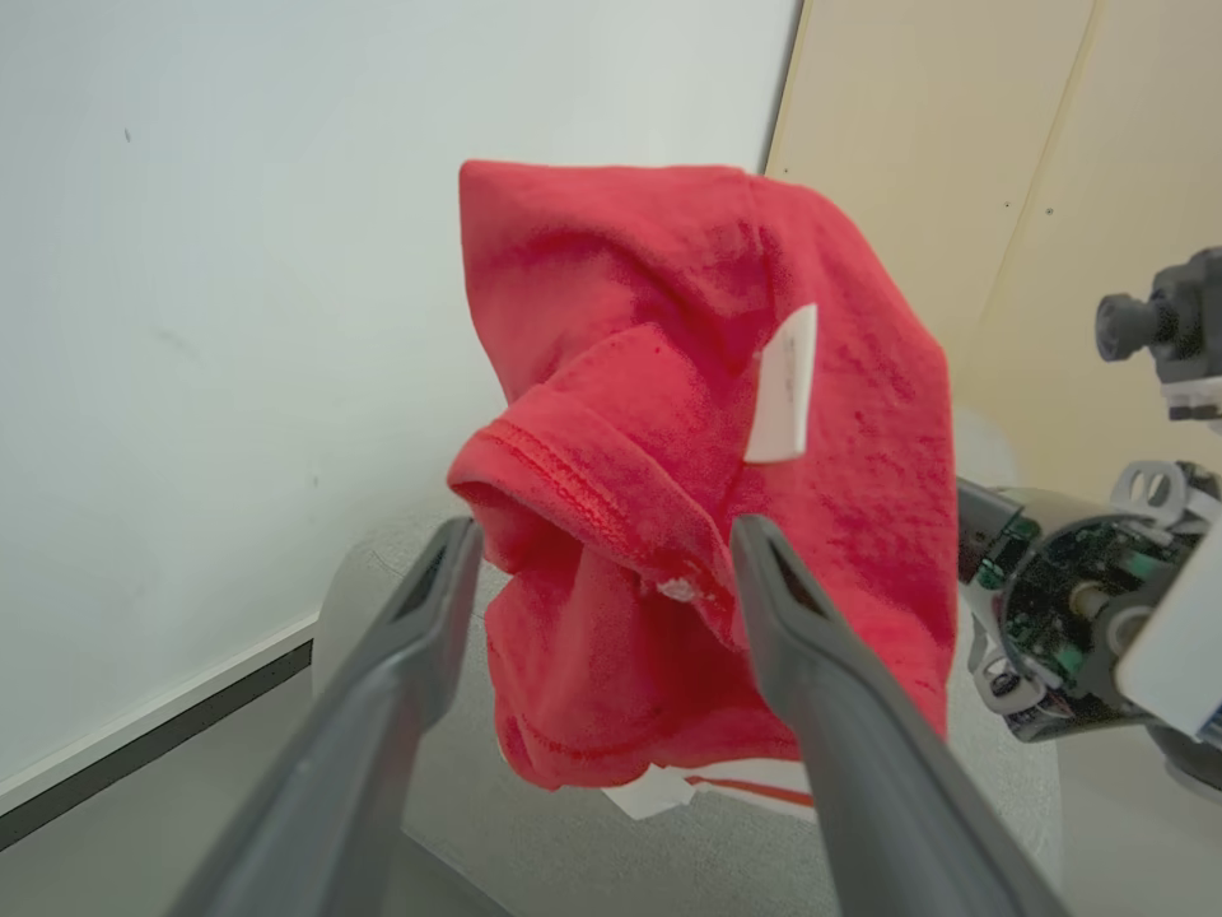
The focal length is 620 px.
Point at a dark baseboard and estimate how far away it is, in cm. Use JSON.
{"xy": [139, 753], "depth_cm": 62.5}
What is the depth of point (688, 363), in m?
0.14
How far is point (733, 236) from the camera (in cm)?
14.1
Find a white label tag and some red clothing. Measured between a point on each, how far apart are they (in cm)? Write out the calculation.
White label tag: pixel (778, 431), depth: about 13.6 cm
Red clothing: pixel (643, 269), depth: about 14.6 cm
Offset in the image plane: about 4.9 cm
Depth offset = 14.6 - 13.6 = 1.0 cm
Distance = sqrt(offset in the image plane^2 + depth offset^2) = sqrt(4.9^2 + 1.0^2) = 5.0 cm
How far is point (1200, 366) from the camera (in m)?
0.15
